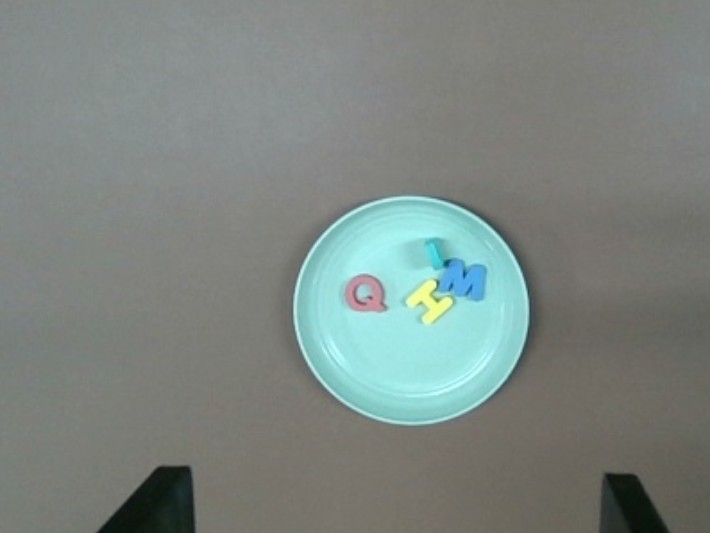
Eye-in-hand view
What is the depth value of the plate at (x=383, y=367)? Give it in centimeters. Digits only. 62.4
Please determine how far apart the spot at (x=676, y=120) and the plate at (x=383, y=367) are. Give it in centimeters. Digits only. 33.2
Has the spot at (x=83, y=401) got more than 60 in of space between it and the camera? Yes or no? no
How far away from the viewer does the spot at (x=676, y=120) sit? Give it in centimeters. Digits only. 55.4
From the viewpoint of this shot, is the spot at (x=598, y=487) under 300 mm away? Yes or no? no
